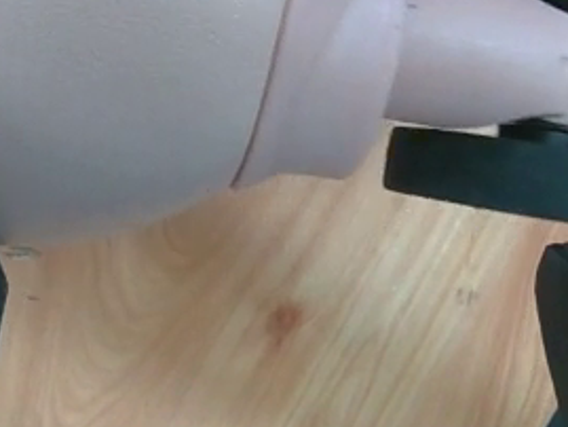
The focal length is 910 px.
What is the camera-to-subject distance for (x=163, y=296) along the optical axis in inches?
13.38

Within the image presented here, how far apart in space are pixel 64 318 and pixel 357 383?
11.3 centimetres

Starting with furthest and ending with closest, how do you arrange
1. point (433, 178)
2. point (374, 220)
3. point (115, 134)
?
point (374, 220) → point (433, 178) → point (115, 134)

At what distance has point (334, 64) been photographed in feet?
0.382

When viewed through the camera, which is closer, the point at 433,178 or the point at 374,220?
the point at 433,178

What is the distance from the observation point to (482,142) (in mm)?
141

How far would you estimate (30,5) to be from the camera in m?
0.105

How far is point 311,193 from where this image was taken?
0.343 meters

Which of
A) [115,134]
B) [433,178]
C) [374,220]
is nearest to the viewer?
[115,134]

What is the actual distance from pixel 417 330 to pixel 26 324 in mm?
146

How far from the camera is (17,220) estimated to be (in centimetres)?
12.7

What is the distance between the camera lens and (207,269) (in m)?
0.341

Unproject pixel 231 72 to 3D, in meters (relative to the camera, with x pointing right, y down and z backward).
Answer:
(-0.007, -0.018, -0.113)

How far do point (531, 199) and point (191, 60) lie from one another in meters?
0.060

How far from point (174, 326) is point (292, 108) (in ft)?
0.771

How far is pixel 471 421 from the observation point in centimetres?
36.6

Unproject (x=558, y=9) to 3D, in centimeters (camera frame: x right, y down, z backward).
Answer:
(4.2, -3.1, -13.7)

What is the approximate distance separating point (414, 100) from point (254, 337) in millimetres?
228

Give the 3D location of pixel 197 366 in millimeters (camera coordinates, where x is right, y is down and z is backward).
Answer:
(-33, 56, -346)

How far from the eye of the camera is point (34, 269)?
331 millimetres

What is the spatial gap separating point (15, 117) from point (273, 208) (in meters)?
0.231
